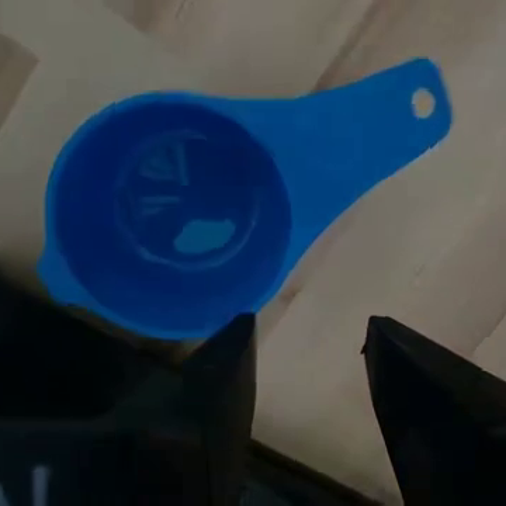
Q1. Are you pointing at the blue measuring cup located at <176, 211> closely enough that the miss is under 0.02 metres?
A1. No

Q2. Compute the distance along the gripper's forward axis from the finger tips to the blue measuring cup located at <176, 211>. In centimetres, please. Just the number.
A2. 8.9

